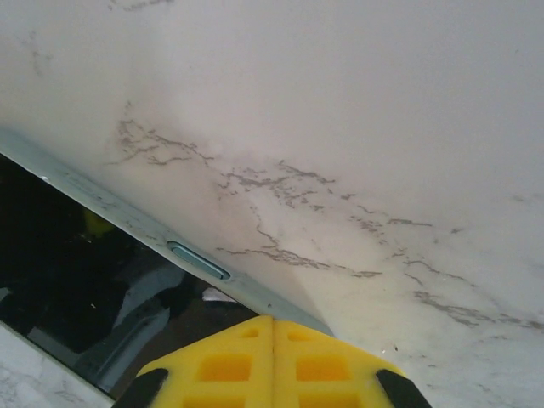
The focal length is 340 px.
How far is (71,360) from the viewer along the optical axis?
0.13 metres

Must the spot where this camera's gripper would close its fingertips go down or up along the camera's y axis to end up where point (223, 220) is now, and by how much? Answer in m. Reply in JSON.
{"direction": "up", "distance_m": 0.032}

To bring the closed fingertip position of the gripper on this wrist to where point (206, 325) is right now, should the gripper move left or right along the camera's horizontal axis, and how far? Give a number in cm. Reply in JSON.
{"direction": "left", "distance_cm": 2.1}

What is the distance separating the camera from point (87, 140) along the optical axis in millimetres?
105

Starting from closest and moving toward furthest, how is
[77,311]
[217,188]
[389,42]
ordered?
[389,42], [217,188], [77,311]

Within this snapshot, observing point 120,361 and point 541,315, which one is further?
point 120,361

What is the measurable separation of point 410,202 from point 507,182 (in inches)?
0.78

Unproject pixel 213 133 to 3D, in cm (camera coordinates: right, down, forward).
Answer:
(-1.6, -2.0, 9.1)

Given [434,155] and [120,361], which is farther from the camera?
[120,361]

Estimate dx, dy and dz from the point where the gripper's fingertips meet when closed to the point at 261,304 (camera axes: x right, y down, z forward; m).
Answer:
(-0.004, -0.008, 0.003)

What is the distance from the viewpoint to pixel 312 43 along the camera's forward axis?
7.6 centimetres

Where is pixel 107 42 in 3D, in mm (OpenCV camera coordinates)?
(-46, -46, 93)

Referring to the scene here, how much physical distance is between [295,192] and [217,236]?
0.03 metres

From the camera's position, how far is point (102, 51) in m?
0.09

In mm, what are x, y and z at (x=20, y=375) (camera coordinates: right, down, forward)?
(-121, 81, 159)

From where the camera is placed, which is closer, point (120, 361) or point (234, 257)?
point (234, 257)

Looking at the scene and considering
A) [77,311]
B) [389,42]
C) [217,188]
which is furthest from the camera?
[77,311]

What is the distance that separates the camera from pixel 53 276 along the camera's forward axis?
0.12 meters

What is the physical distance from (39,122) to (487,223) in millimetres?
134

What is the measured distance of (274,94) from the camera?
0.270 ft

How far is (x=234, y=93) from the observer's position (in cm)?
8.6

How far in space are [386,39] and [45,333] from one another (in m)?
0.15

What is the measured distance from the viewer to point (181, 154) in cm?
9.6

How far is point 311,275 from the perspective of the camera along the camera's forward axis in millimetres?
94

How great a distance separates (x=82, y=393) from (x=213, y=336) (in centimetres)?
11.3

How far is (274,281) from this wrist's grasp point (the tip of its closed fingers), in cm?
1.5
